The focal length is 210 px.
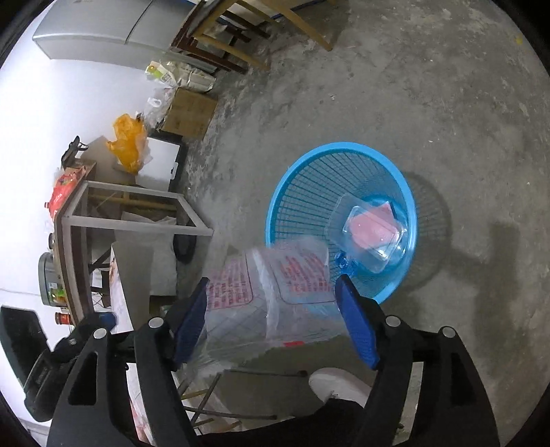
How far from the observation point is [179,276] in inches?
51.23

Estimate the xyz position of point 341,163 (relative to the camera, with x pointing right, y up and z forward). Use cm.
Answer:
(11.2, 10.4, 32.3)

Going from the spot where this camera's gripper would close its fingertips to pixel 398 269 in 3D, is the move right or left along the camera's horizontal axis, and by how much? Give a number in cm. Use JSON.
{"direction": "right", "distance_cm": 14.5}

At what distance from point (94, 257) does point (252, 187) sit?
173.1 cm

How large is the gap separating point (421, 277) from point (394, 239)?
0.105 meters

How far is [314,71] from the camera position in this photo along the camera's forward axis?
23.11 inches

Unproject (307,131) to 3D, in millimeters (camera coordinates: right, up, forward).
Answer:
(105, 297, 601)

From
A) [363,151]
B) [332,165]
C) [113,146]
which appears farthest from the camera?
[113,146]

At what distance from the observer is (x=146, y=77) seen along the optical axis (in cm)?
128.6

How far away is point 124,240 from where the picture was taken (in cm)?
115.2

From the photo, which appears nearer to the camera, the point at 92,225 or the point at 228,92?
the point at 92,225

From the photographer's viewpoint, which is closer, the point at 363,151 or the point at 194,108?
the point at 363,151

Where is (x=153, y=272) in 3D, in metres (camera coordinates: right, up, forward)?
(-0.802, -0.301, 1.238)

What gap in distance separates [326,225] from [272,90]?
648mm

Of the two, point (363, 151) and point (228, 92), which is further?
point (228, 92)

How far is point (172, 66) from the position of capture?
0.991 m

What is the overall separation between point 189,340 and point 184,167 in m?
1.539

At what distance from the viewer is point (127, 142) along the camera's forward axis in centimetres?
123.1

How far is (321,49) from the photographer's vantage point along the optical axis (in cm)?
56.2

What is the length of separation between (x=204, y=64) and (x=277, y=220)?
1388mm

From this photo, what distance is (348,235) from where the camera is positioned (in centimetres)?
43.6

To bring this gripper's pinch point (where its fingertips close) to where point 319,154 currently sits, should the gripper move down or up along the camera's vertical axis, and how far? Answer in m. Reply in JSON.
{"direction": "up", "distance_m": 0.148}

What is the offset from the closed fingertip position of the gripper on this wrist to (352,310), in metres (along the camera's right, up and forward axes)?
(0.038, -0.004, -0.037)

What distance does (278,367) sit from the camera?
0.607 m

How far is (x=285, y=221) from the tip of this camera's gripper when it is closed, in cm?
26.3

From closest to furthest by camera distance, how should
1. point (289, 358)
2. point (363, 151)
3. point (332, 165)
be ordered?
point (363, 151), point (332, 165), point (289, 358)

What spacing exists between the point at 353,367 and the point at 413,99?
2.238 feet
